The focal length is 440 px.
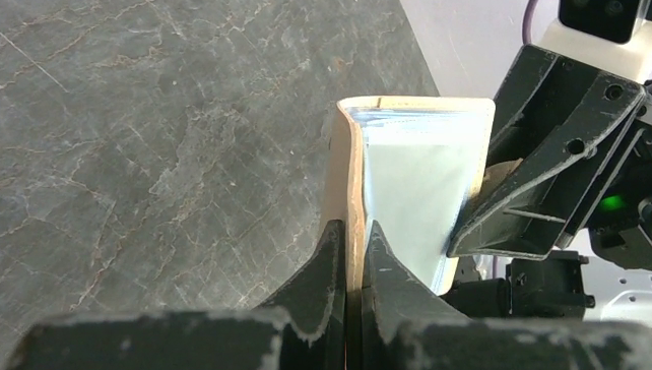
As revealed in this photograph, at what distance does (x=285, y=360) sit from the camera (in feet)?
0.126

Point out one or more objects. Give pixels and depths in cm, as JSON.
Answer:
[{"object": "card holder", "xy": [411, 169], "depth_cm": 16.5}]

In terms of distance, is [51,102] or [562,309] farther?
[562,309]

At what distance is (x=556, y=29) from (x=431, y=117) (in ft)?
0.442

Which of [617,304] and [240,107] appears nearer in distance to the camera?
[240,107]

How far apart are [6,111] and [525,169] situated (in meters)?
0.242

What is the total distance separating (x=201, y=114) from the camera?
0.989ft

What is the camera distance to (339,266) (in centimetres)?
10.3

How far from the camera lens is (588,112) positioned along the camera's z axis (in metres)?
0.201

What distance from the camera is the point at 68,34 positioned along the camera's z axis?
0.244 metres

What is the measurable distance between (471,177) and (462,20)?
548mm

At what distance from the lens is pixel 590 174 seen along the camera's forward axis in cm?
21.2

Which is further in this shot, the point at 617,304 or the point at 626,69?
the point at 617,304

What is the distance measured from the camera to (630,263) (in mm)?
305

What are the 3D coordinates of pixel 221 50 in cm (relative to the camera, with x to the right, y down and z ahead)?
(-7.6, -10.0, 33.1)

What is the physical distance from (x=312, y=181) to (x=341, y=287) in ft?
0.936

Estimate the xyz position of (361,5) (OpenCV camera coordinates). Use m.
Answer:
(0.044, -0.222, 0.535)

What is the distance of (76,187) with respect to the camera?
229 millimetres
